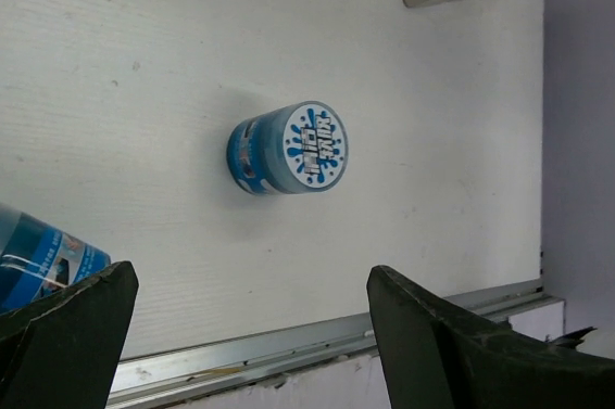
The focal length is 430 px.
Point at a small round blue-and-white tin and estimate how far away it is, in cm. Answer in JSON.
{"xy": [289, 150], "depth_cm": 28.5}
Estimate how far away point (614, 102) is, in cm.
64.8
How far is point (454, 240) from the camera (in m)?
0.528
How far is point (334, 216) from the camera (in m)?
0.407
